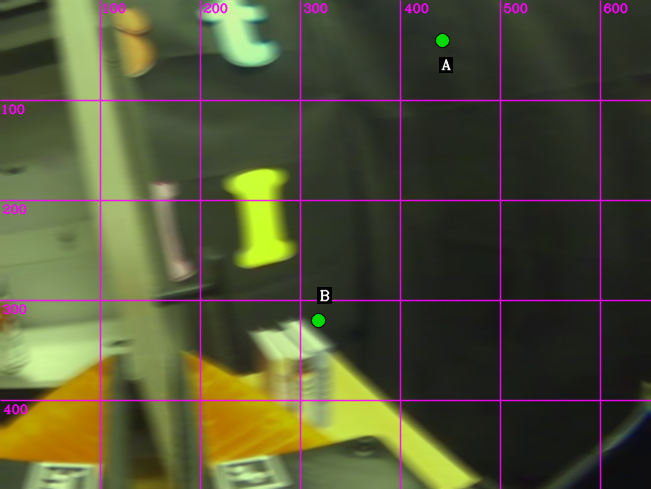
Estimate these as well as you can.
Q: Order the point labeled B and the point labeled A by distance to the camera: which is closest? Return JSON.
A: {"answer": "point labeled A"}
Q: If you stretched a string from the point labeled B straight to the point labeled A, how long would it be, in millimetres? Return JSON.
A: {"answer_mm": 921}
